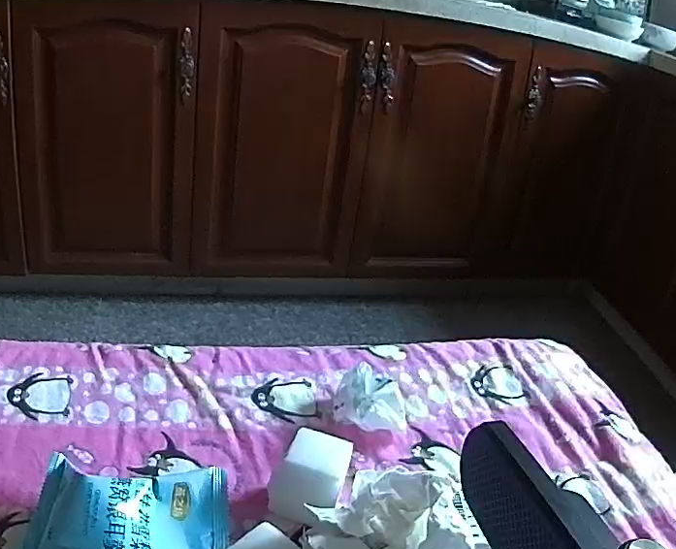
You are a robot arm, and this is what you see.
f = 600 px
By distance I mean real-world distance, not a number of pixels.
I want to know how far the point at (x=572, y=287) is from the point at (x=536, y=251). Reply in plain English.
Measured in 3D, the distance from the point at (x=572, y=287) to the point at (x=536, y=251) is 0.23m.
From this vantage point, how far off is the point at (x=572, y=287)? Reply in plain English.
The range from the camera to the point at (x=572, y=287) is 1.82m.
The point at (x=492, y=248) closer than 3m to the lens? Return a boolean.
True
Nearer to camera: the point at (x=501, y=489), or the point at (x=590, y=20)? Reply in plain English.
Between the point at (x=501, y=489) and the point at (x=590, y=20), the one closer to the camera is the point at (x=501, y=489).
